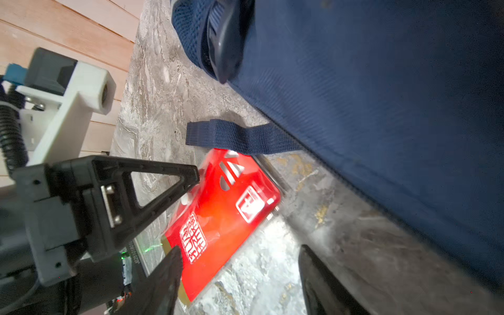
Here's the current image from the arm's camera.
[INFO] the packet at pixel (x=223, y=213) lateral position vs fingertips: left 1.2 centimetres
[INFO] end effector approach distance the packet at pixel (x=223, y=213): 4.9 centimetres
